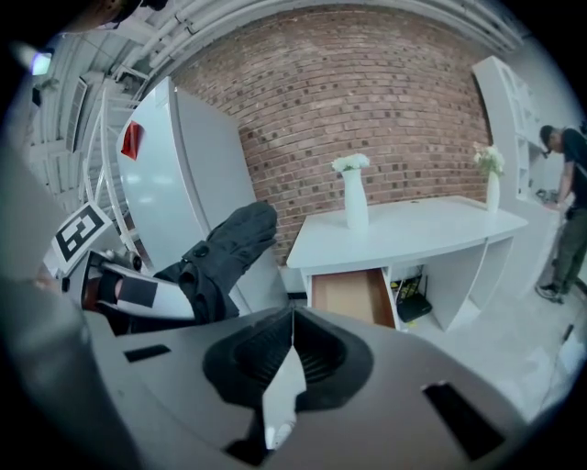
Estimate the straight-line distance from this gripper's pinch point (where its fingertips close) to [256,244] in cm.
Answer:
7.9

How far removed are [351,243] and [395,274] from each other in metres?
0.831

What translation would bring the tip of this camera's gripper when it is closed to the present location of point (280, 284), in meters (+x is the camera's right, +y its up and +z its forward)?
(-0.108, -0.343, 0.995)

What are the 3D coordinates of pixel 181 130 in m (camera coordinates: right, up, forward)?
(-0.394, 0.367, 0.330)

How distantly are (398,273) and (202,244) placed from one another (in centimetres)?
125.9

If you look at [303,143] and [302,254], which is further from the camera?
[303,143]

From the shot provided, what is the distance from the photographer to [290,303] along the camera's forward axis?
3.941ft

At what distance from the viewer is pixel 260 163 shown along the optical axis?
0.869m

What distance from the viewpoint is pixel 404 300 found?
83.2cm

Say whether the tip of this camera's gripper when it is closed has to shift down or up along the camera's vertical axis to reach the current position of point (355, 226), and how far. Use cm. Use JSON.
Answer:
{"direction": "up", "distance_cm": 9.4}

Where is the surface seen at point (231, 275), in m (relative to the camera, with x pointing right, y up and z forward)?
(-0.063, -0.040, 0.130)

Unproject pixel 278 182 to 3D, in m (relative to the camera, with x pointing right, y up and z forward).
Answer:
(-0.108, 0.367, 0.904)

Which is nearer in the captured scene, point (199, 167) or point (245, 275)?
point (199, 167)

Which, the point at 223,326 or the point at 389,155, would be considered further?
the point at 389,155

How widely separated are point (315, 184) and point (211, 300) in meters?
0.899

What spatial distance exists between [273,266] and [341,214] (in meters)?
0.621

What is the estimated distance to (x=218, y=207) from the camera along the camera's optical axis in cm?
53.4

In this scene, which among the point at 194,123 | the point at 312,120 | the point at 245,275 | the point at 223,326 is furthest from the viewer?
the point at 312,120

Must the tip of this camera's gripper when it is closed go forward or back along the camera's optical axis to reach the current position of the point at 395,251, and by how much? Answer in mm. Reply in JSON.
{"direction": "forward", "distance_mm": 246}

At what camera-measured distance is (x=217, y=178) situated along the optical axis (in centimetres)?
54.0

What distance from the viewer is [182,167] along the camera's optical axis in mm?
350

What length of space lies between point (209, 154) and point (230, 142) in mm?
248

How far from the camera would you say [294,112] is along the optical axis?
0.707 m

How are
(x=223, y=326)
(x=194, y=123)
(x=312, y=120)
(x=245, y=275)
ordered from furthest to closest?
1. (x=312, y=120)
2. (x=245, y=275)
3. (x=194, y=123)
4. (x=223, y=326)

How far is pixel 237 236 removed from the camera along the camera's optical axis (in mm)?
149

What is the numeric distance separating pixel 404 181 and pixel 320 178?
0.580 metres

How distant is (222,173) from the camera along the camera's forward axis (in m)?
0.576
